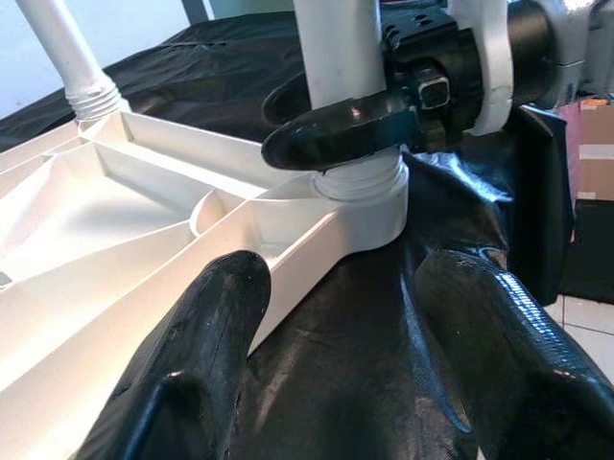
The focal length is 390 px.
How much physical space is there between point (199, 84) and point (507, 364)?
45.0cm

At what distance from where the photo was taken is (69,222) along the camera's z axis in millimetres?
273

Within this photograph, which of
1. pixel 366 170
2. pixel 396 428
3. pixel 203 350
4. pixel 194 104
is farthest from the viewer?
pixel 194 104

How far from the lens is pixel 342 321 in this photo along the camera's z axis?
0.175 m

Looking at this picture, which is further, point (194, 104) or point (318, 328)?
point (194, 104)

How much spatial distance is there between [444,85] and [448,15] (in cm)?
3.1

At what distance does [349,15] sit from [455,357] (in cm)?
13.6

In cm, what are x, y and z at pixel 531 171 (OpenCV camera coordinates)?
(13.3, -3.6, 23.5)

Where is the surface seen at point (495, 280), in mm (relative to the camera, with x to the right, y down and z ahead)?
(36, 10, 76)

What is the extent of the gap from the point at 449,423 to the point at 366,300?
2.48 inches

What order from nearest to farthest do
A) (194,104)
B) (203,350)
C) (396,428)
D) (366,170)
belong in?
(203,350) < (396,428) < (366,170) < (194,104)

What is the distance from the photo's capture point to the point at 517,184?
23.0 cm

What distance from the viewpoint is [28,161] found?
31.5 centimetres

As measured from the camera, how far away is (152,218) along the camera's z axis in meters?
0.253

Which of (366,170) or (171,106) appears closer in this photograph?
(366,170)

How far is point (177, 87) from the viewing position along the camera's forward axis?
448 millimetres

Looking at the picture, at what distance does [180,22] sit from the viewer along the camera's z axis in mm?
776

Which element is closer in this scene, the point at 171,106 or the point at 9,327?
the point at 9,327

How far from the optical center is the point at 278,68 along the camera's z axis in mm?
432

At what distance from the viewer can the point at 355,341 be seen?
167 millimetres

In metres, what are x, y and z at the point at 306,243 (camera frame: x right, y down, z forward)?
(-0.002, 0.006, 0.176)

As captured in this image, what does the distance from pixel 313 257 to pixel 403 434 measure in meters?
0.082

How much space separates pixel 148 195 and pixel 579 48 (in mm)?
260
